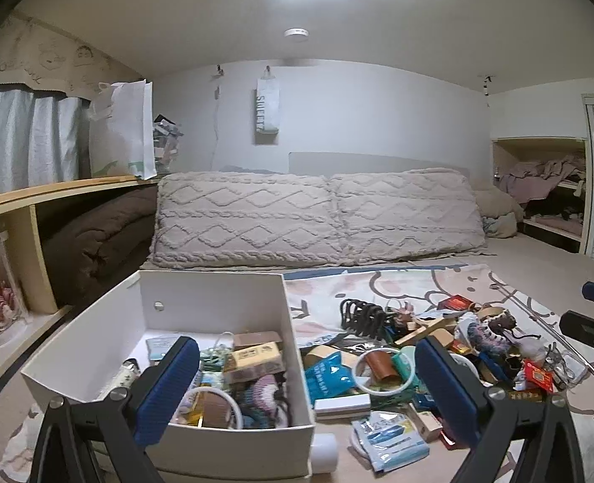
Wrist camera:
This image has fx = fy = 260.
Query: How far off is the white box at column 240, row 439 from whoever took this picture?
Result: Around 12.0 cm
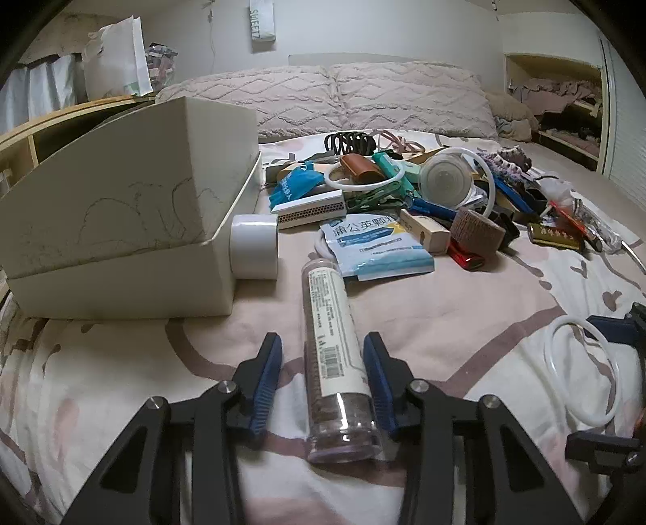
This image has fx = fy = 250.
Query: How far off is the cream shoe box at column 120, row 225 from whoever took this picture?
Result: Around 9.4 cm
